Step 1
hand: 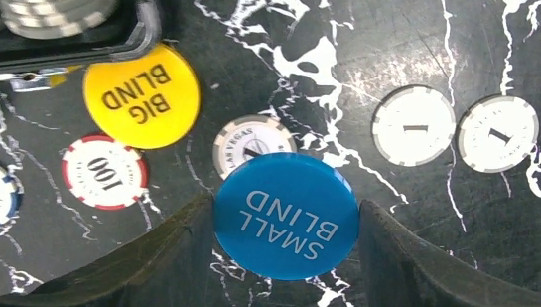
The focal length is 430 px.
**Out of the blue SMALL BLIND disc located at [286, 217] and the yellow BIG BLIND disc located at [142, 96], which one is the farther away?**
The yellow BIG BLIND disc.

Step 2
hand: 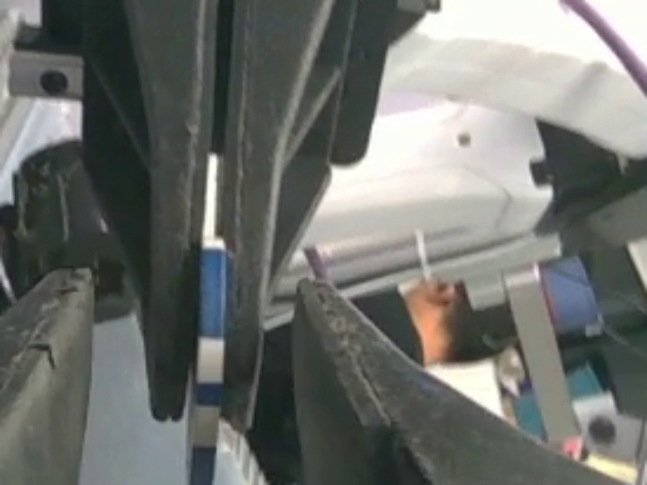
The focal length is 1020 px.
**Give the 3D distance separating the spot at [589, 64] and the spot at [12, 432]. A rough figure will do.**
Around 34 centimetres.

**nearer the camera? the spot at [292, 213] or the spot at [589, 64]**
The spot at [292, 213].

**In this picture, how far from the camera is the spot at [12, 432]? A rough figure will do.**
Around 9 centimetres.

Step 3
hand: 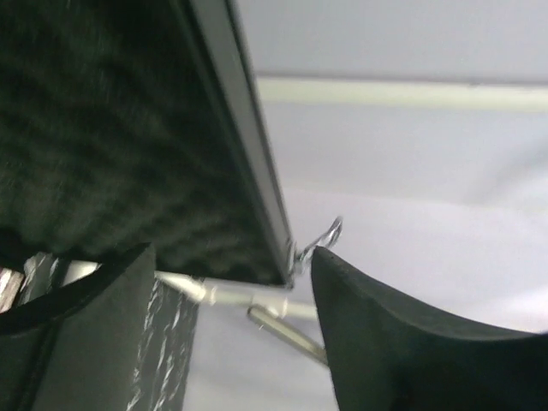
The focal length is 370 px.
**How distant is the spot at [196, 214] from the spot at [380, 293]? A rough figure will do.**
Around 10 centimetres.

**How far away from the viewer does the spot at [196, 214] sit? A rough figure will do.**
Around 17 centimetres.

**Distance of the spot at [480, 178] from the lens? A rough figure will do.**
Around 64 centimetres.

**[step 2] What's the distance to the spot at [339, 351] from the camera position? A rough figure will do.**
Around 11 centimetres.

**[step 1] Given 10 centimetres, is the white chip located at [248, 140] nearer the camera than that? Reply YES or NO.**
NO.

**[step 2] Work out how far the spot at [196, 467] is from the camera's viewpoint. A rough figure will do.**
Around 14 centimetres.

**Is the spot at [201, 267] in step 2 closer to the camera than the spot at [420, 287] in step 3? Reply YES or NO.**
YES.

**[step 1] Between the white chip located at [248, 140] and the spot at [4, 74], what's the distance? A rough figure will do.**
Around 10 centimetres.

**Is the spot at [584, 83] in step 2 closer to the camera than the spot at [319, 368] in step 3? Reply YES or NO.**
YES.

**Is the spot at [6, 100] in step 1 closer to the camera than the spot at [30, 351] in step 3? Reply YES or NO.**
NO.

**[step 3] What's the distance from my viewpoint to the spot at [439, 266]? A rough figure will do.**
Around 76 centimetres.

